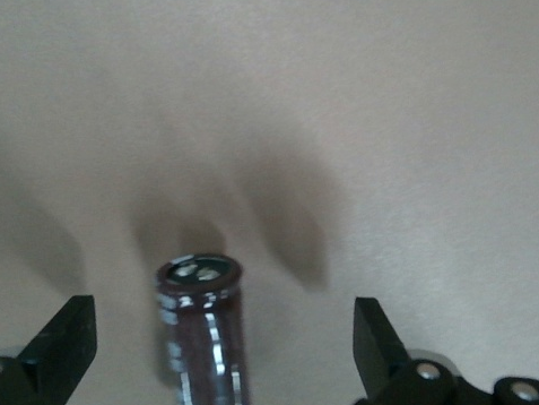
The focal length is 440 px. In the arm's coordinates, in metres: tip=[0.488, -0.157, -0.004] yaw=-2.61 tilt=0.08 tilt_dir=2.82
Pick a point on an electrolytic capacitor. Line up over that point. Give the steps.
Electrolytic capacitor: at (205, 333)
Spot straight below the gripper: (224, 321)
Offset right in the image ~ -0.006 m
Offset up in the image ~ 0.009 m, after correcting for the viewing angle (in raw pixels, the point is below the landing spot)
Image right, in the arm's axes = (cos(yaw), sin(yaw)) = (cos(-2.61), sin(-2.61)) = (-0.862, -0.507)
Image up, in the arm's axes = (-sin(yaw), cos(yaw)) = (0.507, -0.862)
Move = offset right * image right + offset up * image up = -0.006 * (-0.862, -0.507) + 0.009 * (0.507, -0.862) = (0.010, -0.005) m
Target = tip + move = (0.488, -0.157) + (0.010, -0.005) = (0.498, -0.162) m
Distance to move = sqrt(0.010**2 + (-0.005)**2) = 0.011 m
Lined up to begin with (within 0.02 m)? 0.011 < 0.02, so yes
